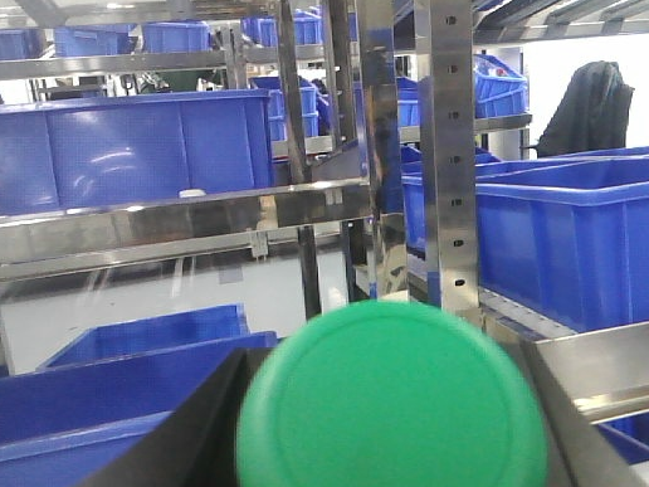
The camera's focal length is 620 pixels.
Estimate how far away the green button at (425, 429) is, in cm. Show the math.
Real size: about 3.7 cm
Endpoints: (238, 429), (542, 429)
Size in pixels = 542 - 238 = 304 px
Depth = focal length * real size / size in pixels = 620 * 3.7 / 304 = 7.5 cm
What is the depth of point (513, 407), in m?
0.077
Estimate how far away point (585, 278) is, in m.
0.671
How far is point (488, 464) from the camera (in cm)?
7.2
